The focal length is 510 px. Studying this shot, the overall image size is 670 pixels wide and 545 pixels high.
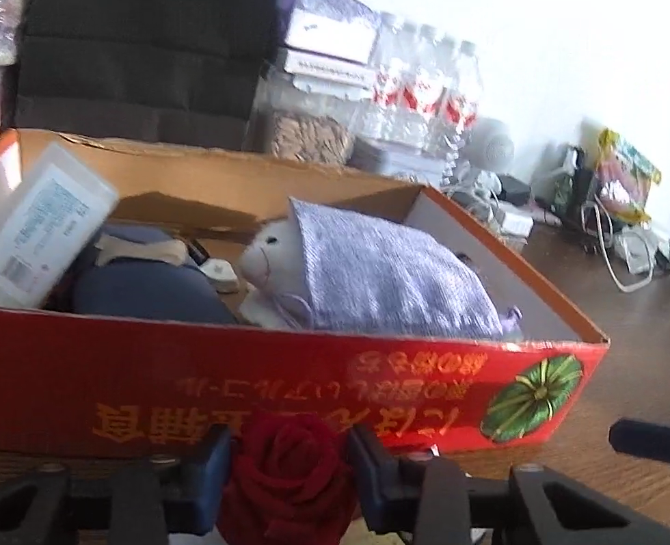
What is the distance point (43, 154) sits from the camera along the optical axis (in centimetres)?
18.7

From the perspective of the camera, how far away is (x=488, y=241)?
341 mm

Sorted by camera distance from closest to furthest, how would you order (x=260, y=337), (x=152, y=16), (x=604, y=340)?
1. (x=260, y=337)
2. (x=604, y=340)
3. (x=152, y=16)

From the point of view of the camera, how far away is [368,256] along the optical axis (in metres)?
0.253

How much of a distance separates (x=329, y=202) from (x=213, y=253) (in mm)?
101

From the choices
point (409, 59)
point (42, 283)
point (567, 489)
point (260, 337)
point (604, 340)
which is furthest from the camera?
point (409, 59)

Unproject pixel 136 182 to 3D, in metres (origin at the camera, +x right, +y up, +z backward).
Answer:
(-0.142, 0.067, -0.345)

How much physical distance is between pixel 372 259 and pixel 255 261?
64mm

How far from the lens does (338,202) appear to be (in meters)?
0.404

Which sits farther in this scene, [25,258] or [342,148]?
[342,148]

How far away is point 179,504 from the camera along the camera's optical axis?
86 millimetres

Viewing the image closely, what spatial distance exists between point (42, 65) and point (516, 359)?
1.648 ft

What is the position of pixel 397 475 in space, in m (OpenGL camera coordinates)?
(0.014, -0.042, -0.101)

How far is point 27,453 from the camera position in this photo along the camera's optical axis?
163 millimetres

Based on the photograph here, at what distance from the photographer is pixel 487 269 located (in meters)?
0.332

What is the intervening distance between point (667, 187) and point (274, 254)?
1.027 m

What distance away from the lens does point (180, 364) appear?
16.0 centimetres

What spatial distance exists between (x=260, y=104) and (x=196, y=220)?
0.745 ft

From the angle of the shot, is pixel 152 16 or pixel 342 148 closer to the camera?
pixel 152 16

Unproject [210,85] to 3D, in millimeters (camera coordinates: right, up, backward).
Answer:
(-125, 197, -497)

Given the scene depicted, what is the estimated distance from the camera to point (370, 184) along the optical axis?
0.405 m

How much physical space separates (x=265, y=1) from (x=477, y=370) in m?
0.431

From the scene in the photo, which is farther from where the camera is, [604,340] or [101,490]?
[604,340]
